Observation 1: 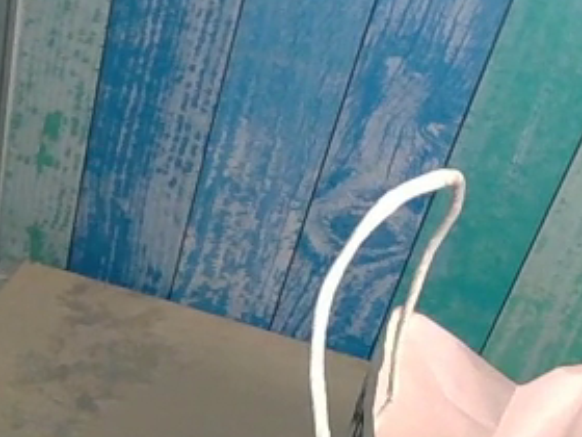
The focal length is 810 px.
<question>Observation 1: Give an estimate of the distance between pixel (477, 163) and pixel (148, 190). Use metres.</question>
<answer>0.276</answer>
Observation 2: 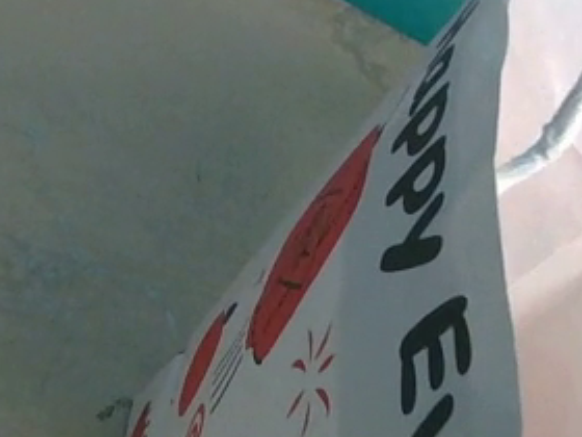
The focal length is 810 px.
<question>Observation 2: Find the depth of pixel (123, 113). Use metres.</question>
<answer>0.432</answer>
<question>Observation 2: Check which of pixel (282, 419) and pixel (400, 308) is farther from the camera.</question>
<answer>pixel (282, 419)</answer>
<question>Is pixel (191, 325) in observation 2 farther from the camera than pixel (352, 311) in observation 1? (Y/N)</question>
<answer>N.</answer>
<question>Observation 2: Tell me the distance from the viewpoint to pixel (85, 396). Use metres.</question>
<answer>0.343</answer>
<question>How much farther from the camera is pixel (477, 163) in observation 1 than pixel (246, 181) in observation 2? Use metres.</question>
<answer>0.213</answer>
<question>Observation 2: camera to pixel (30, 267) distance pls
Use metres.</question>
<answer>0.364</answer>
